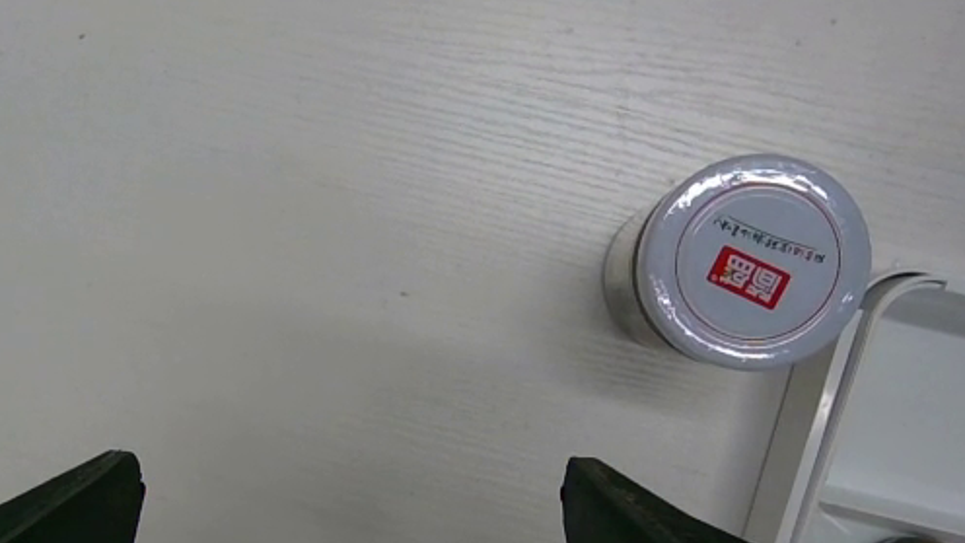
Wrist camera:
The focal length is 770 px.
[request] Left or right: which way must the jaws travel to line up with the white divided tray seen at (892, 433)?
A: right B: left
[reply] A
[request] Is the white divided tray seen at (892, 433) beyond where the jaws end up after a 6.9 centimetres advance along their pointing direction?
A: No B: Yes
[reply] B
